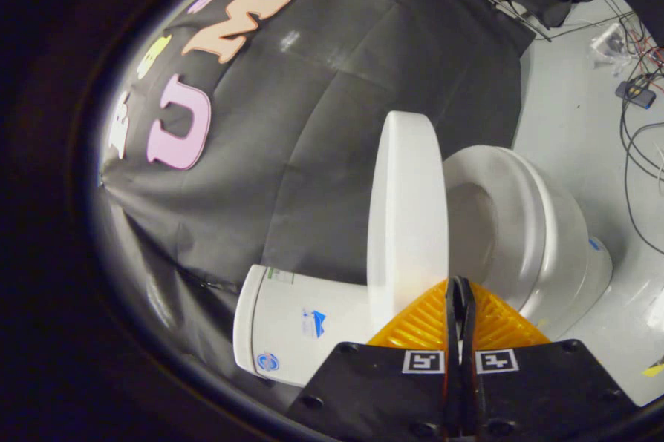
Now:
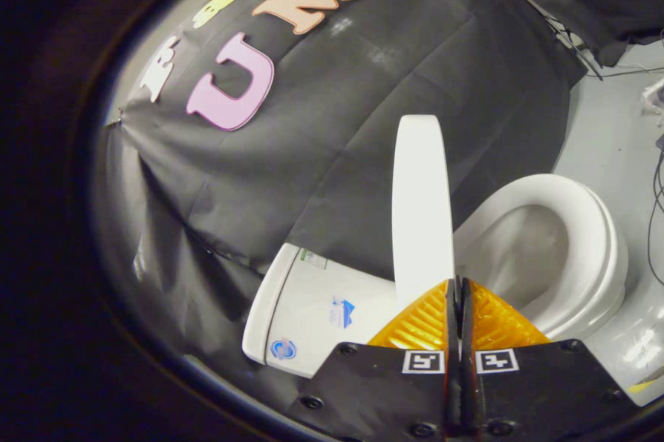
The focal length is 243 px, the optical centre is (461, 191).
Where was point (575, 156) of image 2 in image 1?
[533, 120]
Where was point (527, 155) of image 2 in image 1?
[484, 130]
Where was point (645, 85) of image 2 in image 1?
[593, 37]
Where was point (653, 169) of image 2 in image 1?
[618, 120]
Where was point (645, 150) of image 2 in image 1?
[605, 101]
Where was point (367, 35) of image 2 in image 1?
[289, 47]
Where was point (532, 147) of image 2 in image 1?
[487, 122]
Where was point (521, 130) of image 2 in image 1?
[468, 106]
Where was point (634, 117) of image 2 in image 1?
[588, 71]
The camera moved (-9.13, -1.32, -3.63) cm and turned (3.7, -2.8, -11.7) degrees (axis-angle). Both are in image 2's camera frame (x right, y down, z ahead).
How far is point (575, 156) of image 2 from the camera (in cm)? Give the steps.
In image 1: (533, 120)
Lens distortion: too large to triangulate
Depth ≈ 83.1 cm
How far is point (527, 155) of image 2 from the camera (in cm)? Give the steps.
In image 1: (484, 130)
Lens distortion: too large to triangulate
Depth ≈ 83.3 cm
